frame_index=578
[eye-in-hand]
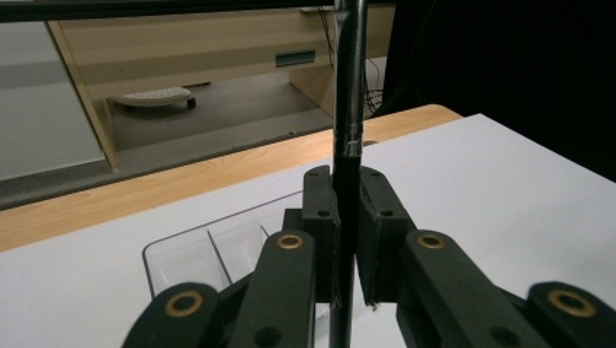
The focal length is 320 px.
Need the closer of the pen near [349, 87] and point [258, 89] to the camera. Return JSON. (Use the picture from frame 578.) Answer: {"estimate": "pen near [349, 87]"}
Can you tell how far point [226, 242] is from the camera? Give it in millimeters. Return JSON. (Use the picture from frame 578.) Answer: {"estimate_mm": 241}
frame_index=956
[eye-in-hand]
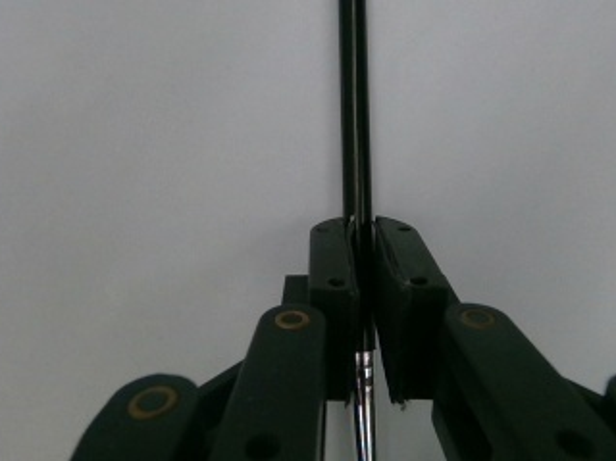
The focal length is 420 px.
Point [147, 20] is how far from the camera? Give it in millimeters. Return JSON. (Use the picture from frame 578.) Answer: {"estimate_mm": 1141}
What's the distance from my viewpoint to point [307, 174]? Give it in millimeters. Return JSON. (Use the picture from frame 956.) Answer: {"estimate_mm": 112}
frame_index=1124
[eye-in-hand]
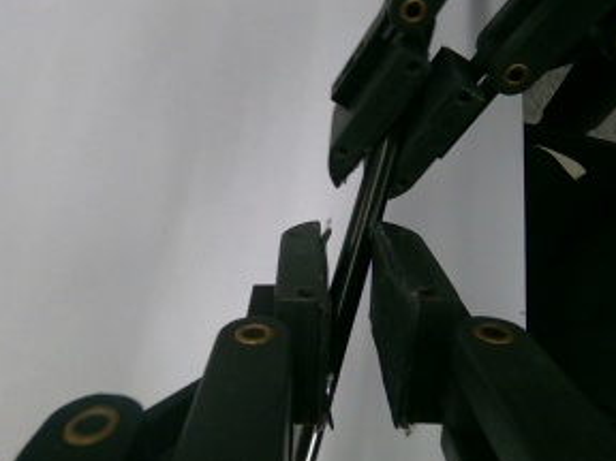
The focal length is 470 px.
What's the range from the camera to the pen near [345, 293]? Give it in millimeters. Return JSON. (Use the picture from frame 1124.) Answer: {"estimate_mm": 91}
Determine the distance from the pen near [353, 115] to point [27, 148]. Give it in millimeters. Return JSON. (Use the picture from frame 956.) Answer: {"estimate_mm": 89}
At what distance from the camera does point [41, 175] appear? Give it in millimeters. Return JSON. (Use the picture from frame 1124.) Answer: {"estimate_mm": 221}
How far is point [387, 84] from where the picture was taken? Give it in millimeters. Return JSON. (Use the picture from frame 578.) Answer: {"estimate_mm": 1597}
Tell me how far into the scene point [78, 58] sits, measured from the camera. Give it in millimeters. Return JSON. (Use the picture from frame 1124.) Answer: {"estimate_mm": 241}
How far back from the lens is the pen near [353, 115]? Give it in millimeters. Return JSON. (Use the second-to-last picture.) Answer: {"estimate_mm": 110}
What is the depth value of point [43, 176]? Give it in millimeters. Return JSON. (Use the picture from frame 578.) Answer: {"estimate_mm": 1251}
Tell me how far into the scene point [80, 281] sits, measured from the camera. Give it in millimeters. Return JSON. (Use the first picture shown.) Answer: {"estimate_mm": 292}
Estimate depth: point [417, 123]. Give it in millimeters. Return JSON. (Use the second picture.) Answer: {"estimate_mm": 111}
